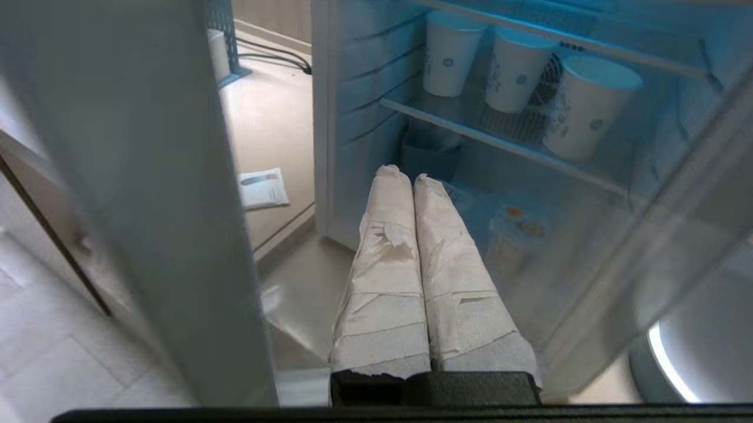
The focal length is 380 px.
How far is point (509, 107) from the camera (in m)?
0.463
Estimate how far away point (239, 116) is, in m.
0.828
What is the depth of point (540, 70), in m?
0.427
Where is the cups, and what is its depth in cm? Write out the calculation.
Position in the image: (517, 67)
Endpoints: (505, 112), (527, 33)
Size in pixels = sqrt((527 - 505)^2 + (112 - 33)^2) = 82 px
True size: about 8.9 cm
Distance from the camera = focal length * true size / size in pixels = 380 * 8.9 / 82 = 41.2 cm
